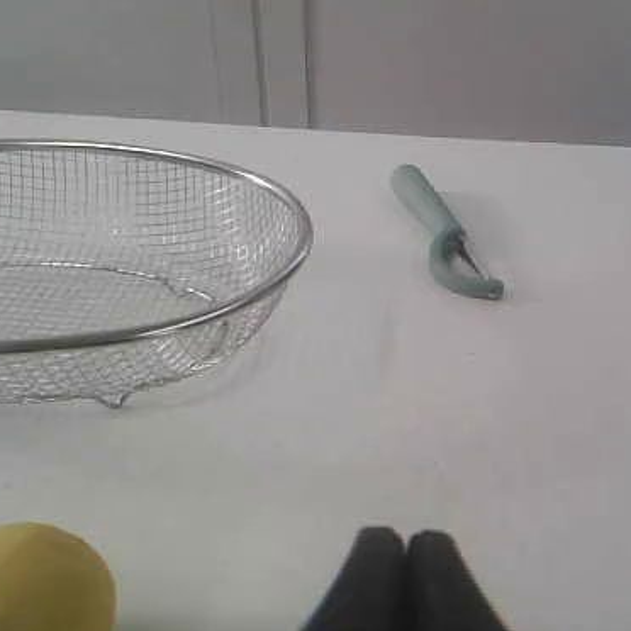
> Looking at the image, does the lemon sit to the right of the end effector?
Nope
> what's the forward distance to the lemon from the fingertips along the approach axis
Around 10.5 cm
